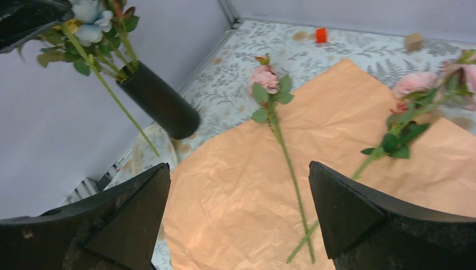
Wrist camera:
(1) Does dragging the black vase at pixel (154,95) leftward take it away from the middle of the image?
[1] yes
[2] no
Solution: 1
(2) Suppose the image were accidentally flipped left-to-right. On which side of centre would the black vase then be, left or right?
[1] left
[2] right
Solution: 2
